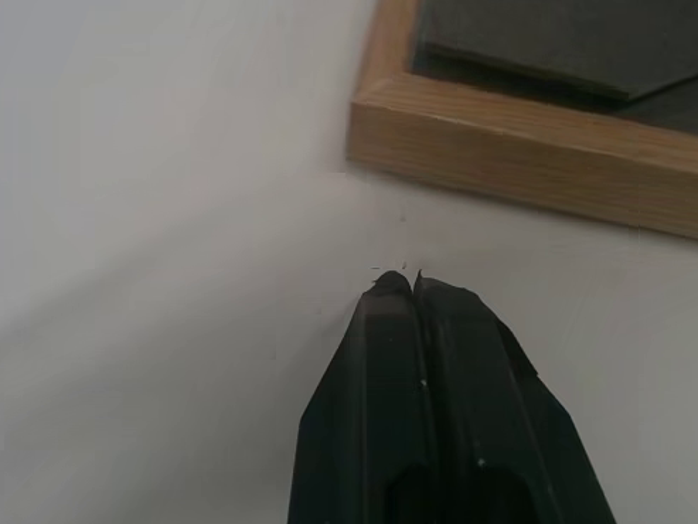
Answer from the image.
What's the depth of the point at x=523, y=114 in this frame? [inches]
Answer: Approximately 3.9 inches
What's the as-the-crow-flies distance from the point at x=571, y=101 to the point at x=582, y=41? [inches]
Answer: Approximately 0.5 inches
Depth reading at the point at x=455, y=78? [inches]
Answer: Approximately 4.1 inches
